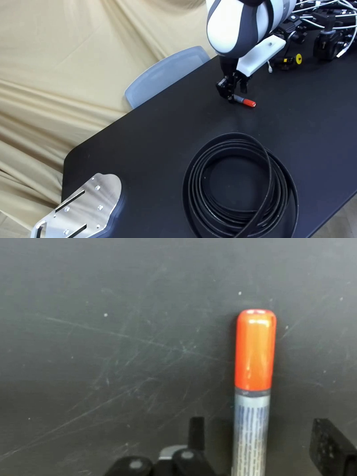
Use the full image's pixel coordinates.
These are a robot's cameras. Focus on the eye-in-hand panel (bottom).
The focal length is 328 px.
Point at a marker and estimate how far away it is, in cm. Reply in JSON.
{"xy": [252, 407], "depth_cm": 16.1}
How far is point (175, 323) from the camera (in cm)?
16.2
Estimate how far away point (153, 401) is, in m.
0.178
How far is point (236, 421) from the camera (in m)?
0.169
